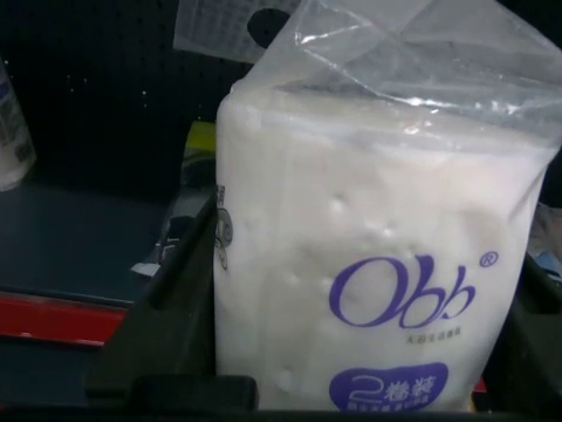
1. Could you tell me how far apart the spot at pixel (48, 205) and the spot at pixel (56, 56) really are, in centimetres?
About 20.9cm, straight-line.
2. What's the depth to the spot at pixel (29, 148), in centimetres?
I'd say 43.8cm.
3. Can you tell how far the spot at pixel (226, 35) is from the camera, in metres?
About 0.466m.
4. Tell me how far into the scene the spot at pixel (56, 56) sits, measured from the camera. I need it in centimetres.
Close to 50.5cm.
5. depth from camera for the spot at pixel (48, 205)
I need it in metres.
About 0.428m from the camera.
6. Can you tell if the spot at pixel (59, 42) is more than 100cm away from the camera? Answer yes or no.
no
